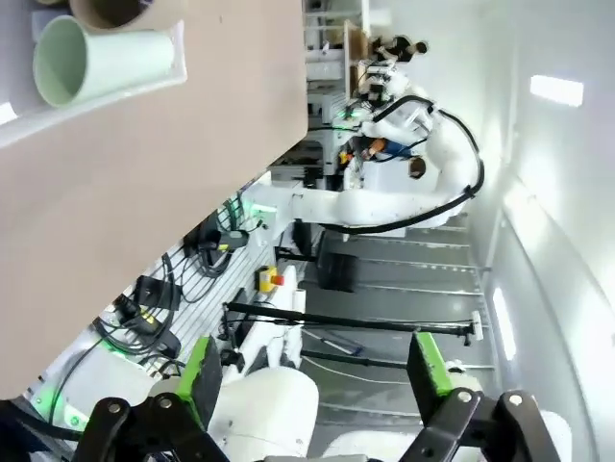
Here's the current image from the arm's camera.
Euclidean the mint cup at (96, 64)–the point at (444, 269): 182.6 inches.
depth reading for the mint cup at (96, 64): 9.1 inches.
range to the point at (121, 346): 21.4 inches.
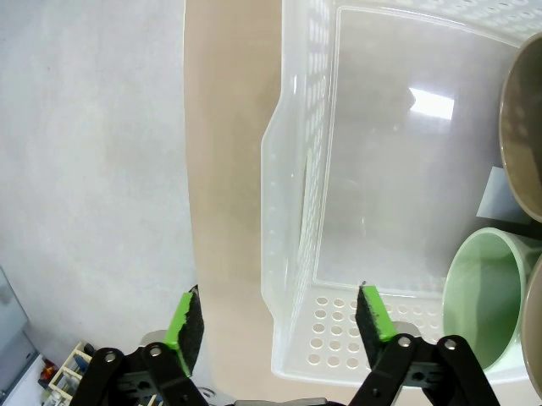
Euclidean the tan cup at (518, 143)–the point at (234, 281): 8.7 inches.
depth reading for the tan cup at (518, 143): 5.0 inches.
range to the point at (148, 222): 54.7 inches.
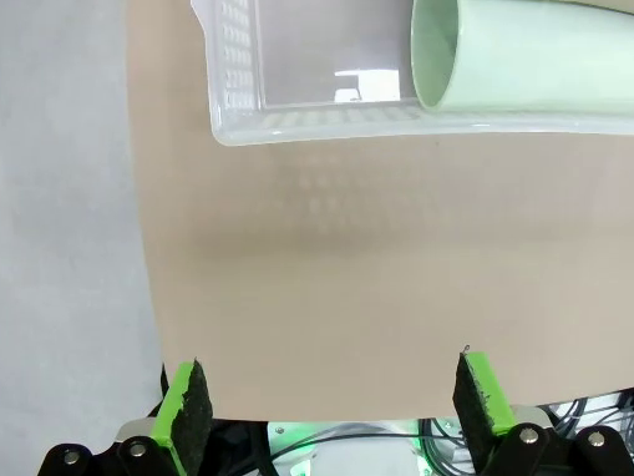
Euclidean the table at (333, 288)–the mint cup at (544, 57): 8.1 inches.
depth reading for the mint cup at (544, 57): 7.2 inches.
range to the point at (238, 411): 14.0 inches.
